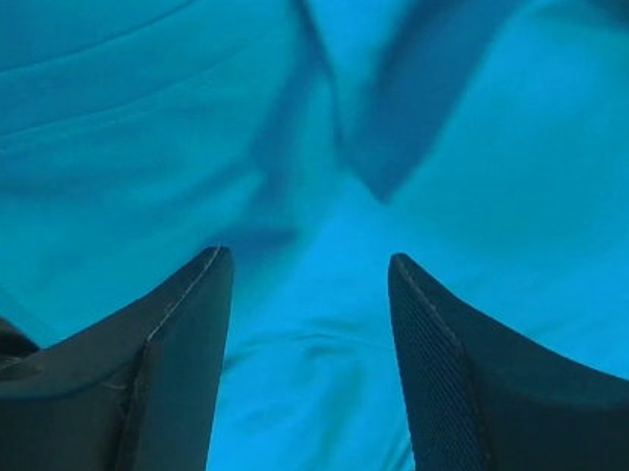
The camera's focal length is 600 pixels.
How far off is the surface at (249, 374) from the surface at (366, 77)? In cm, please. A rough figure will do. About 12 centimeters.
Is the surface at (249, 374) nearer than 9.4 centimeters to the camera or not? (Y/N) N.
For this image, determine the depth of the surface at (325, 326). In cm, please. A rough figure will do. About 23 centimeters.
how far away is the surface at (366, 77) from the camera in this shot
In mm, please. About 161 millimeters.
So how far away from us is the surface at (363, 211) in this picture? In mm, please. About 199 millimeters.
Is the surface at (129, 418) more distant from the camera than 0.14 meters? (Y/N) N.
